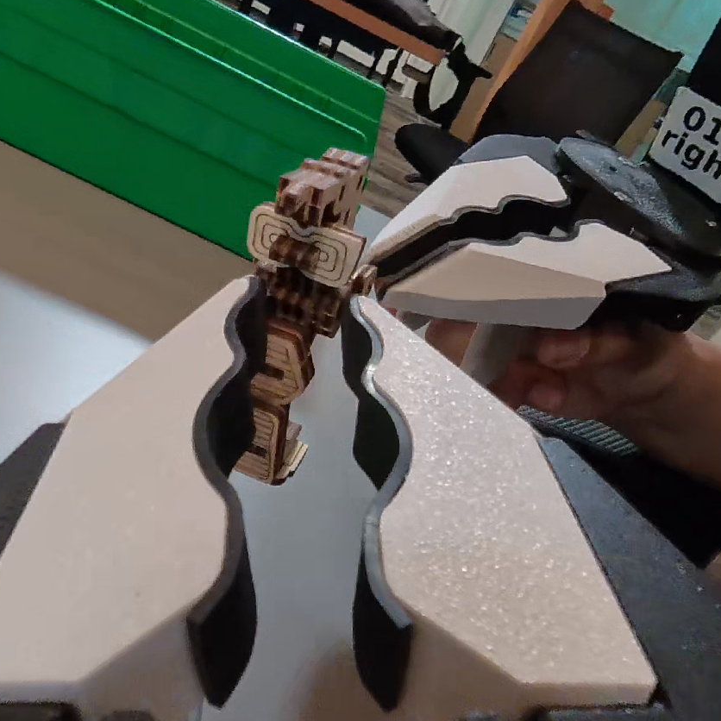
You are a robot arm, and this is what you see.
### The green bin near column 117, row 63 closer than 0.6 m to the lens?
yep

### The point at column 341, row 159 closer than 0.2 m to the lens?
yep

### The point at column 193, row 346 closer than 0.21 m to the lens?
yep

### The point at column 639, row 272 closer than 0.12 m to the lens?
nope

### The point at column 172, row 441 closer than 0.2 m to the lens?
yep

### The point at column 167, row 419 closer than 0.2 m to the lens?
yep

